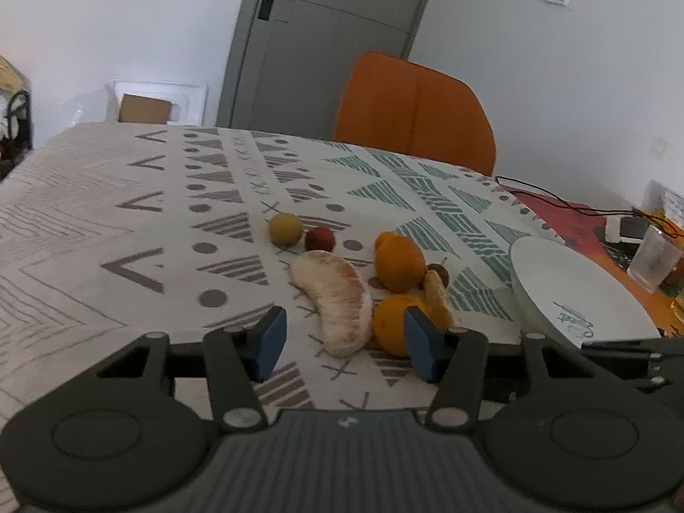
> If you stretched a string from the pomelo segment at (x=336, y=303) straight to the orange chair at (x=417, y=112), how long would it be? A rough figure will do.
75 cm.
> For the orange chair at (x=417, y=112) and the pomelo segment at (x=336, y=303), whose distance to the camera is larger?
The orange chair.
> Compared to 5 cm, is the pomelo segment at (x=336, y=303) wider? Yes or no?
No.
